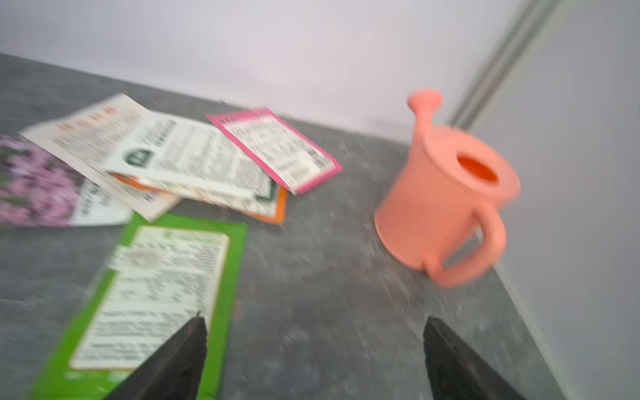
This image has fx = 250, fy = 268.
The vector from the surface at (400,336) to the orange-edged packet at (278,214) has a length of 162 mm.
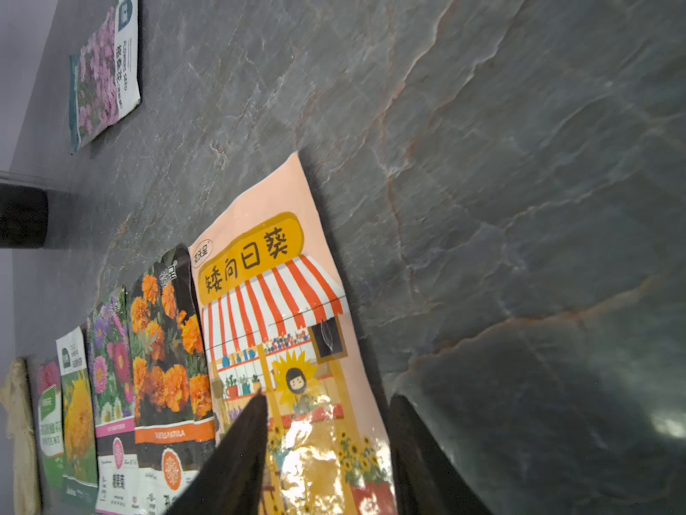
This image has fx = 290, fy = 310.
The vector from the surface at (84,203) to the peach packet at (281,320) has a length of 324 mm.
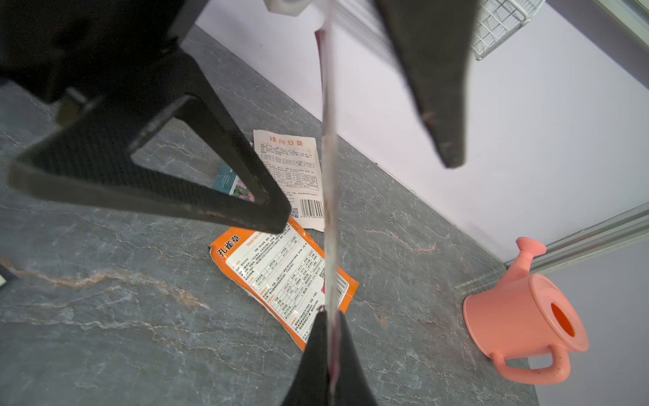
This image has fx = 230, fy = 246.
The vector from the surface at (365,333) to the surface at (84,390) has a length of 263 mm.
